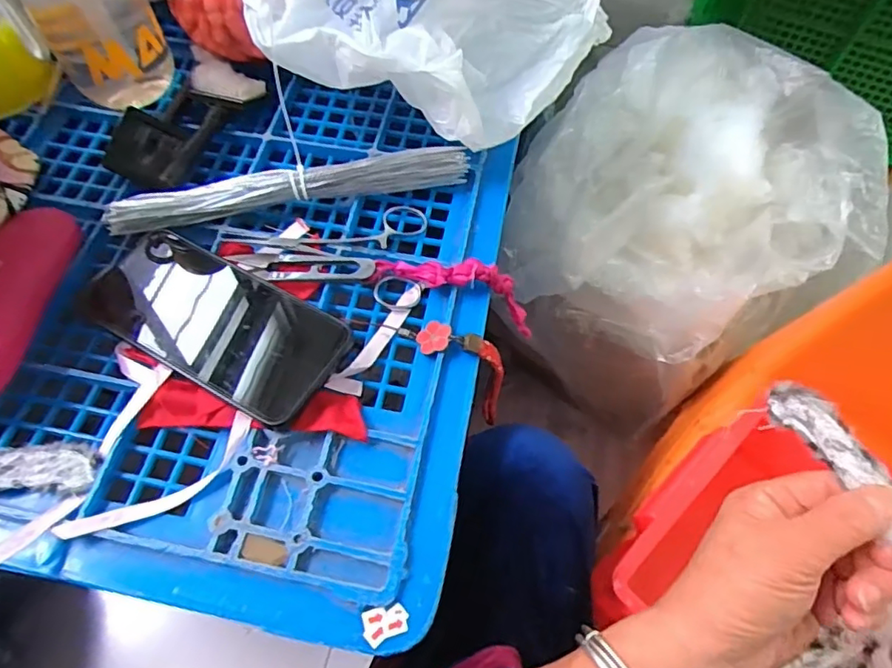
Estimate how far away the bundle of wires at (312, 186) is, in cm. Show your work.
Opposite edges: (102, 217), (468, 162)
Actual size ≈ 27.1 cm
Size in pixels = √((468 - 102)² + (217 - 162)²) = 370 px
Focal length ≈ 580 px
Depth = focal length × actual size / size in pixels = 580 × 27.1 / 370 = 42.5 cm
